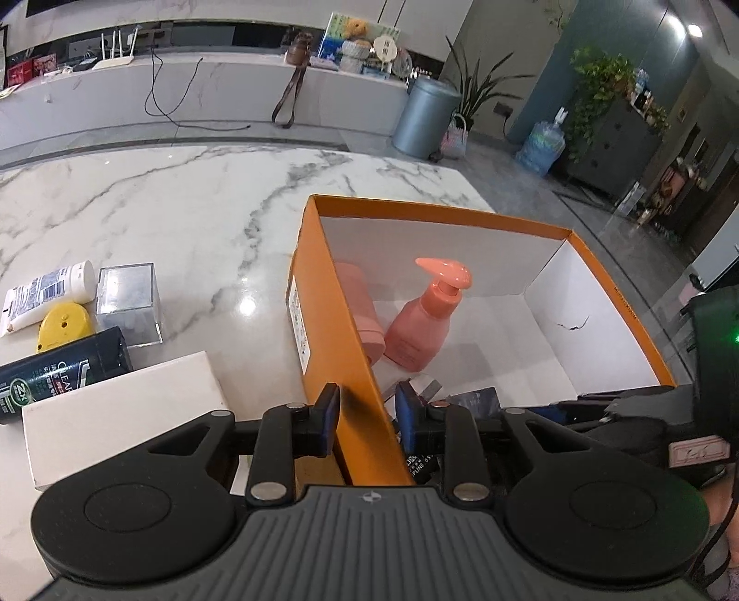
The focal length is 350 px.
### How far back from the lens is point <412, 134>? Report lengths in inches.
Its depth is about 61.0 inches.

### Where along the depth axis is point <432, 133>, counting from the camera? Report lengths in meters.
1.540 meters from the camera.

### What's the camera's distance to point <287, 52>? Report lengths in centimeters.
About 125.0 centimeters.

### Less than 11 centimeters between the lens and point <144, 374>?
Nope

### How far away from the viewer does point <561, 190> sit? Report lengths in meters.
Its depth is about 2.256 meters.

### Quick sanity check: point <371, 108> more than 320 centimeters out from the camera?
Nope

